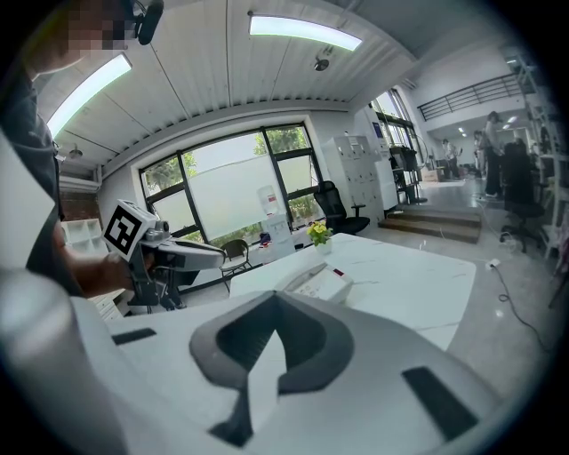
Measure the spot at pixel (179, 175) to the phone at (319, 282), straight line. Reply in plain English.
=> Taking depth into account, the spot at pixel (179, 175) and the phone at (319, 282) are 2.90 m apart.
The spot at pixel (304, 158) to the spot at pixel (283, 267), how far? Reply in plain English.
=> A string stretched from the spot at pixel (304, 158) to the spot at pixel (283, 267) would measure 2.71 m.
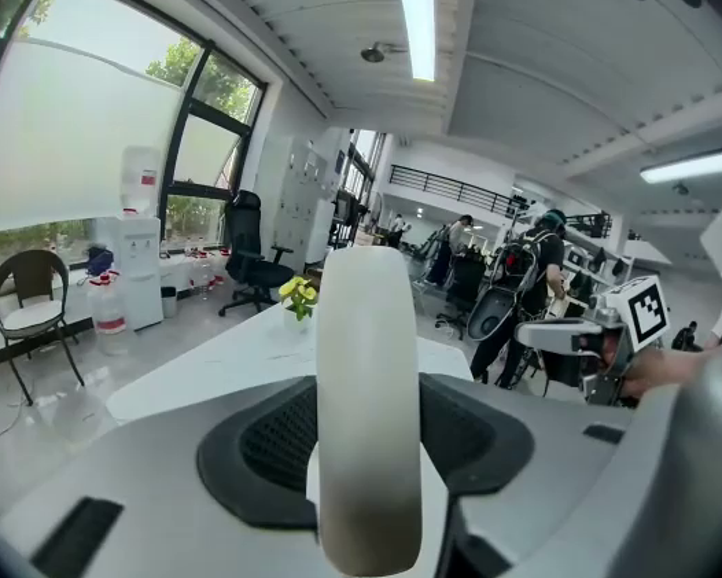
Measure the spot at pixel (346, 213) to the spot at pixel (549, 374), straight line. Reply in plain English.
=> Taking depth into account, the spot at pixel (346, 213) and the spot at pixel (549, 374) are 4.69 m apart.
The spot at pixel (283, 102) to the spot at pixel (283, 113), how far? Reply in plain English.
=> A string stretched from the spot at pixel (283, 102) to the spot at pixel (283, 113) would measure 0.14 m.
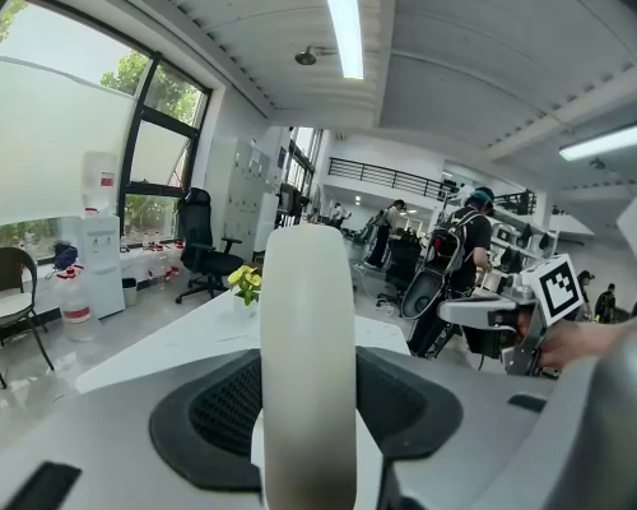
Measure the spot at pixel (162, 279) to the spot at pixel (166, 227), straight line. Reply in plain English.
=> Taking depth into account, the spot at pixel (162, 279) and the spot at pixel (166, 227) are 0.82 m apart.
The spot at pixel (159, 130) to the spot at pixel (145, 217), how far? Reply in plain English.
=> A string stretched from the spot at pixel (159, 130) to the spot at pixel (145, 217) would measure 1.05 m.
